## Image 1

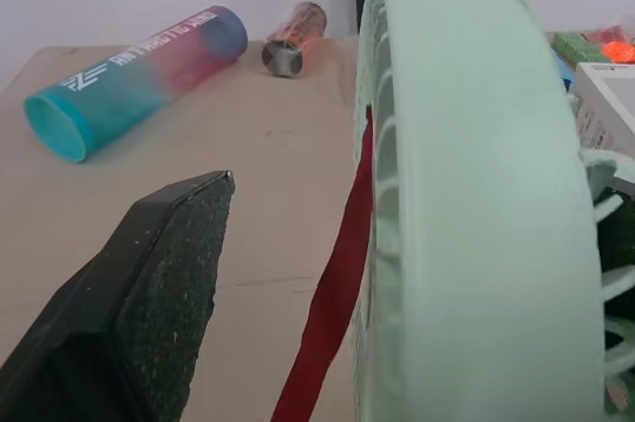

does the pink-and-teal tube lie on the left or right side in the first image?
left
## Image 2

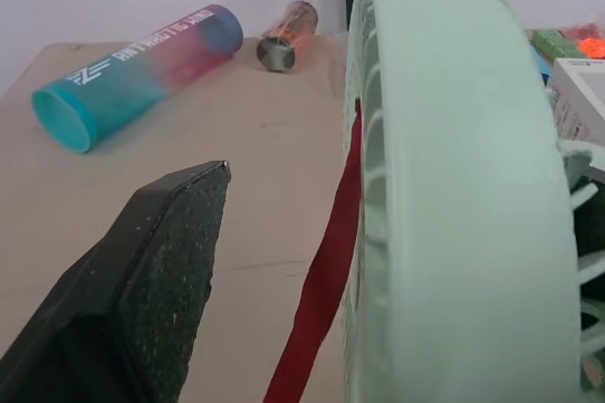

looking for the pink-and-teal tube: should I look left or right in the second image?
left
